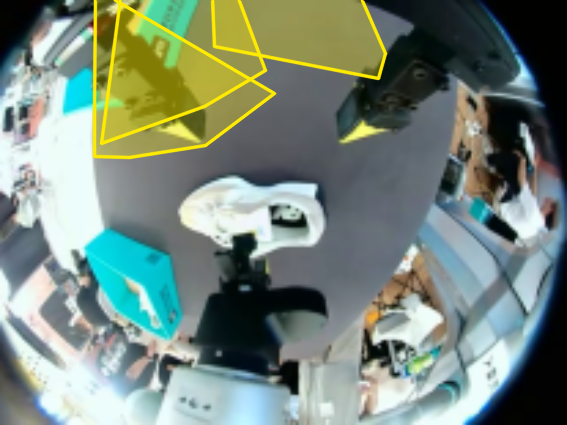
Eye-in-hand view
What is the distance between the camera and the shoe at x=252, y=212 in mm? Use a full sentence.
The depth of the shoe at x=252, y=212 is 281 mm.
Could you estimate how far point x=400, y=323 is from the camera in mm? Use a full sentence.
The range from the camera to point x=400, y=323 is 1102 mm.
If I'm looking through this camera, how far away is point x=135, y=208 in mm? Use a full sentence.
The z-distance from the camera to point x=135, y=208 is 430 mm.
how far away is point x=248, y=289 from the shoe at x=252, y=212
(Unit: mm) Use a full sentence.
From the shoe at x=252, y=212 to point x=248, y=289 it is 136 mm.
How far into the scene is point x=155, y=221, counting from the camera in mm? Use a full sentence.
Point x=155, y=221 lies at roughly 438 mm from the camera.
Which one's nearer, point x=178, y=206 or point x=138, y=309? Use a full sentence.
Between point x=138, y=309 and point x=178, y=206, the nearer to the camera turns out to be point x=178, y=206.
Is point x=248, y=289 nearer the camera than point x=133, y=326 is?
Yes.
